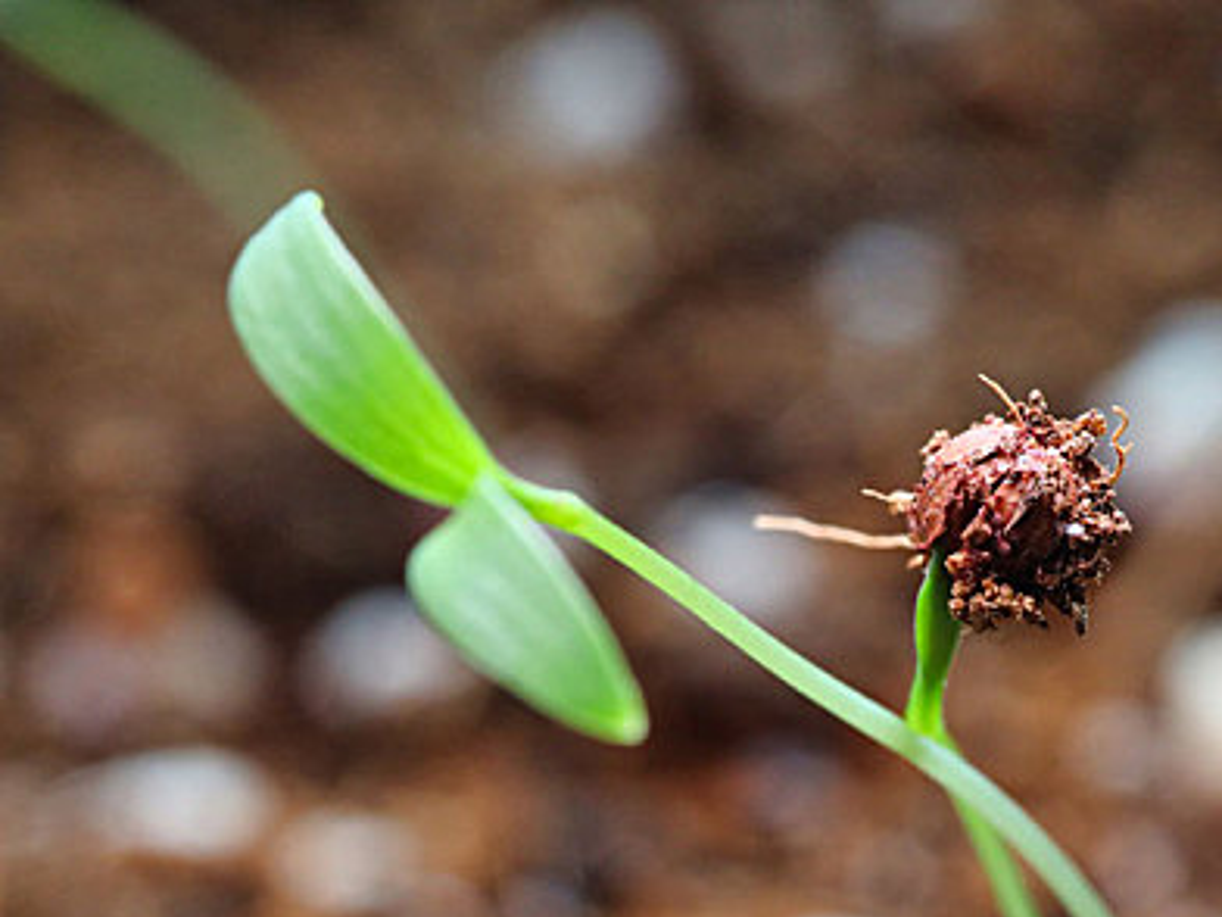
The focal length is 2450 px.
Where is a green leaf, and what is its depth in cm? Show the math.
Location: (347, 360)
Edges: (254, 235), (456, 500)
Size in pixels = sqrt((456 - 254)^2 + (500 - 235)^2) = 333 px
Real size ≈ 1.0 cm
Depth = focal length * real size / size in pixels = 2450 * 1.0 / 333 = 7.4 cm
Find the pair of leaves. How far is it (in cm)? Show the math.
Location: (428, 463)
Edges: (260, 232), (615, 737)
Size in pixels = sqrt((615 - 260)^2 + (737 - 232)^2) = 617 px
Real size ≈ 1.9 cm
Depth = focal length * real size / size in pixels = 2450 * 1.9 / 617 = 7.5 cm
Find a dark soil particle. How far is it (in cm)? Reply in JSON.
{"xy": [1017, 513], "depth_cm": 7.8}
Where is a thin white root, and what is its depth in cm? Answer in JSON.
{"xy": [830, 531], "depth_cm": 8.2}
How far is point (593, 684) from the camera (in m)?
0.067
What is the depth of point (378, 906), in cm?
11.7
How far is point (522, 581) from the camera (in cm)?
6.9
